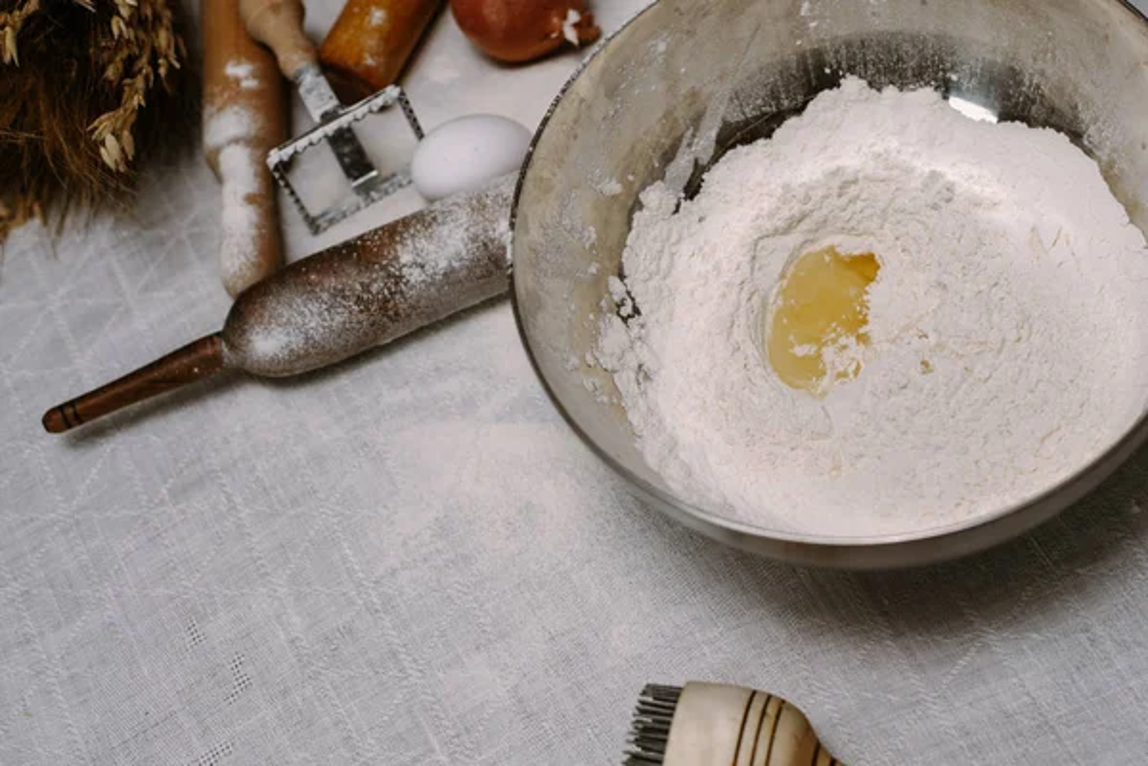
Input: Where along the depth axis is the raw egg yolk in flour, counting from the camera?
[A] 31 inches
[B] 48 inches
Output: [A] 31 inches
Input: Tell me how far into the scene the whole white egg sits, measured from the camera.
[A] 69 inches
[B] 16 inches
[C] 34 inches
[D] 141 inches
Output: [C] 34 inches
Input: I need to know if the wooden rolling pin @ (x=335, y=303) is closer than 61 inches to the camera.
[A] No
[B] Yes
Output: [B] Yes
